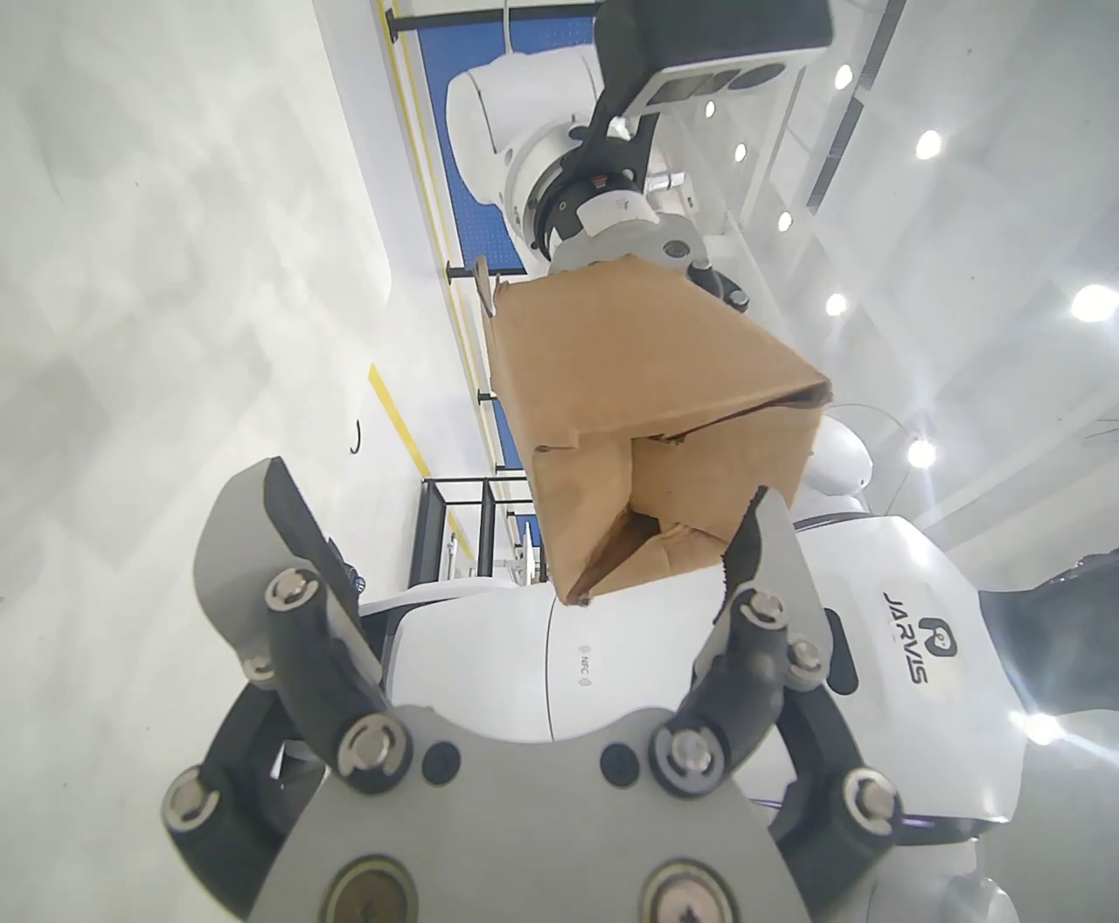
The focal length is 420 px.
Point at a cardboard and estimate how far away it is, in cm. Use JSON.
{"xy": [650, 405], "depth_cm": 10.5}
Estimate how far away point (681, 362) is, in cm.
11.6
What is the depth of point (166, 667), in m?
0.204
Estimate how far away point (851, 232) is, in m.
4.265
